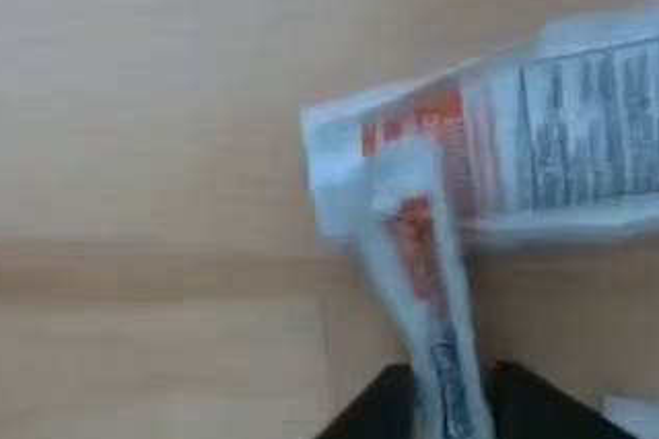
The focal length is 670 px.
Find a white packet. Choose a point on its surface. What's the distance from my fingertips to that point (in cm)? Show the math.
Where the fingertips would meet: pixel (448, 387), depth ≈ 11.0 cm
White packet: pixel (598, 126), depth ≈ 9.2 cm
Ahead = object depth − fingertip depth = 9.2 − 11.0 = -1.8 cm
Right of the fingertips ≈ 1.9 cm
Down from the fingertips ≈ -3.9 cm
Straight-line distance = √(ahead² + right² + down²) = √((-1.8)² + 1.9² + (-3.9)²) = 4.7 cm
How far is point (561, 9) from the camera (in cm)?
9.0
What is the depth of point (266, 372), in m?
0.122
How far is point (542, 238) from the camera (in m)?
0.099
